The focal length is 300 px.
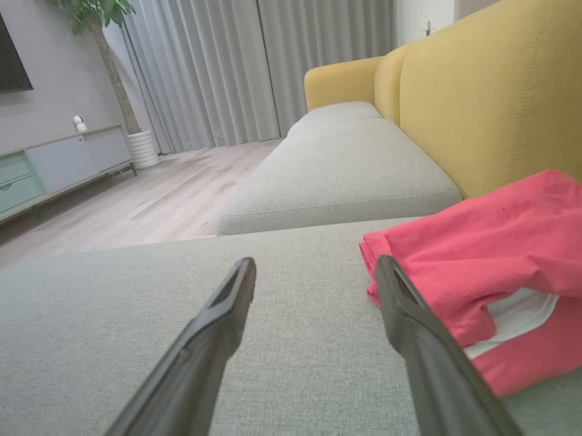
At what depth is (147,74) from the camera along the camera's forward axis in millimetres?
3782

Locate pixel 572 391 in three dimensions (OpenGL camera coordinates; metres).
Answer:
(0.176, -0.108, -0.161)

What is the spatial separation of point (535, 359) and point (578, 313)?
0.044 m

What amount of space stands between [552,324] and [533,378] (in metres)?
0.037

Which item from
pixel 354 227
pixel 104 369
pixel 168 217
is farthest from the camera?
pixel 168 217

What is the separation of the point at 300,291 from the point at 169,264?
206 mm

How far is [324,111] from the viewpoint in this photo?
2.321 meters

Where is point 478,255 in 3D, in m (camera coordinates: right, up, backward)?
(0.142, -0.028, -0.215)

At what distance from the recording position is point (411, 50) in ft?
4.298

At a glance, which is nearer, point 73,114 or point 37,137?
point 37,137

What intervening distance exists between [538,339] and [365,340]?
11.3cm

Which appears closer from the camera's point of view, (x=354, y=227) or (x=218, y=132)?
(x=354, y=227)

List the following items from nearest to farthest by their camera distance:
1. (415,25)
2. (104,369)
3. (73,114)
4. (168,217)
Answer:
(104,369) < (168,217) < (415,25) < (73,114)

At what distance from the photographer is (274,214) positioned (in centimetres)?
66.4

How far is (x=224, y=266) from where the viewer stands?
37.0cm

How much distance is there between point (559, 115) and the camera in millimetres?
437

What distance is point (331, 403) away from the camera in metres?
0.185

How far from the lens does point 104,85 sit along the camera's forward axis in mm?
3296

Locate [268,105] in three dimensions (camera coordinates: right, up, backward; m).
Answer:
(-0.273, 1.372, -3.780)

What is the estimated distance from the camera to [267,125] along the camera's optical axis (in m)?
3.878

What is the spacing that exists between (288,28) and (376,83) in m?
1.555

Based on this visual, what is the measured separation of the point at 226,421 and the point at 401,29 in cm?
349.6

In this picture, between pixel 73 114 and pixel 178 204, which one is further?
pixel 73 114
